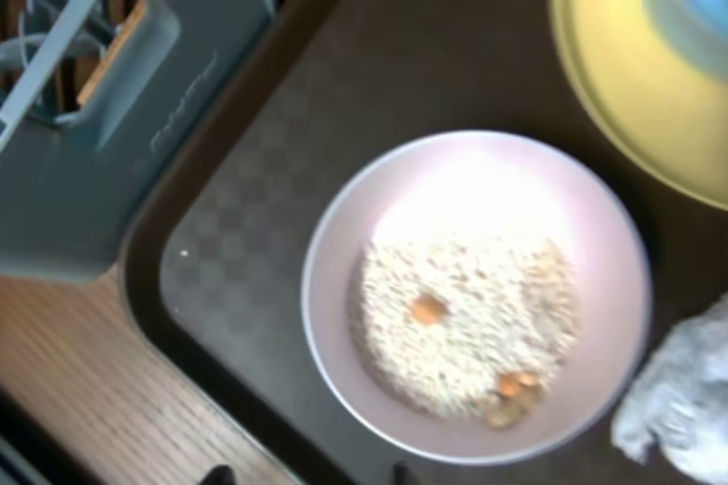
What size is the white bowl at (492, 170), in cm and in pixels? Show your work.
True size ≈ 12.9 cm
Edges: (302, 297), (649, 297)
Size in the image = 649 − 302 = 347 px
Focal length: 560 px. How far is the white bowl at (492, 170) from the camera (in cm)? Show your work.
Depth = focal length × true size ÷ size in the image = 560 × 12.9 ÷ 347 = 20.8 cm
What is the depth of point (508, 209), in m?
0.23
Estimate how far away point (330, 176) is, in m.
0.25
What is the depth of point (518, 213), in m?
0.22
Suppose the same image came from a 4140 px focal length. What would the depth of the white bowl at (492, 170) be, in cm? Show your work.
Depth = focal length × true size ÷ size in the image = 4140 × 12.9 ÷ 347 = 153.9 cm
